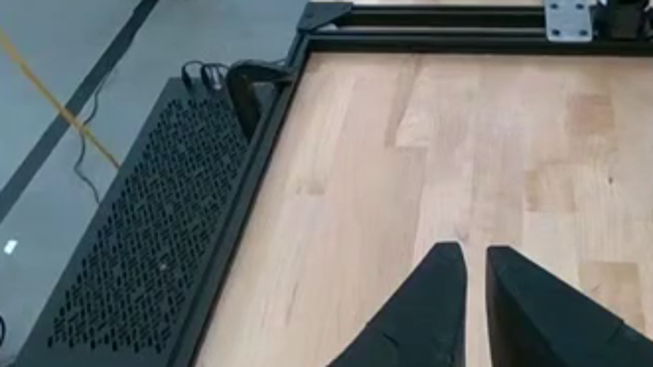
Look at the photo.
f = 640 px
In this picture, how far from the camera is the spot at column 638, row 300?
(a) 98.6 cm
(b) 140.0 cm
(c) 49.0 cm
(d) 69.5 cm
c
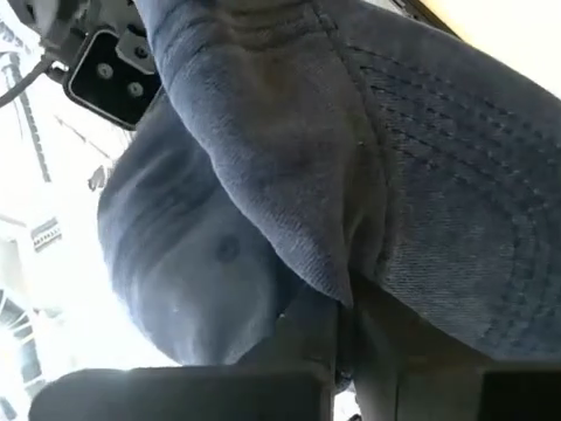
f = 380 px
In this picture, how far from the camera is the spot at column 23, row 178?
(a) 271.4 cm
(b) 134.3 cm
a
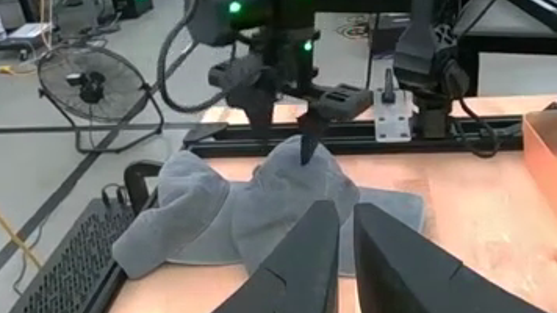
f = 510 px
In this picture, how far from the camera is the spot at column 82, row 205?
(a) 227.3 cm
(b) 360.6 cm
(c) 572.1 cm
a
